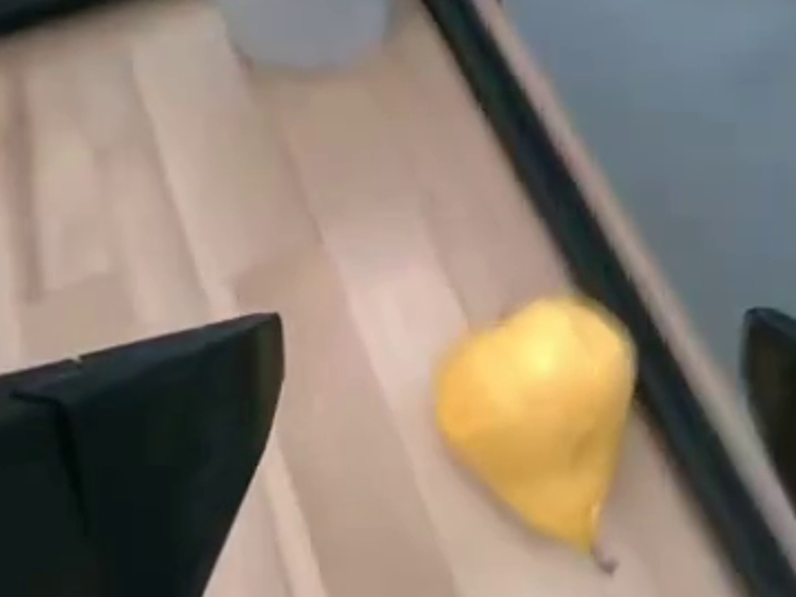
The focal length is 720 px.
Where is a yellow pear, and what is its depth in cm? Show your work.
Location: (537, 373)
Edge pixels: (507, 502), (557, 299)
Apparent size = √((557 - 507)² + (502 - 299)²) = 209 px
Physical size ≈ 8.0 cm
Depth = focal length × physical size / apparent size = 720 × 8.0 / 209 = 27.6 cm
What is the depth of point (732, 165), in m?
1.23
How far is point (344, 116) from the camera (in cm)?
39.2
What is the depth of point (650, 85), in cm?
130.0
